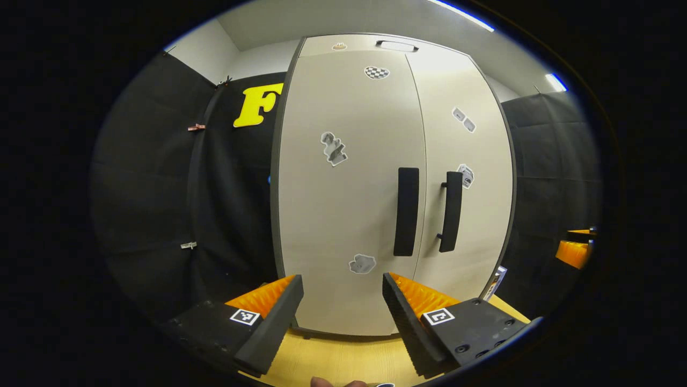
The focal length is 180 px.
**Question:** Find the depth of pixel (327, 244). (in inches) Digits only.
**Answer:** 10.6

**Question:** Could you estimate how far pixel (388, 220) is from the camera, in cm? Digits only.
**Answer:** 25.6

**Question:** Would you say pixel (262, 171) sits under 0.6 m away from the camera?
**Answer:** no

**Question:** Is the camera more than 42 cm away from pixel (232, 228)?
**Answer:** yes

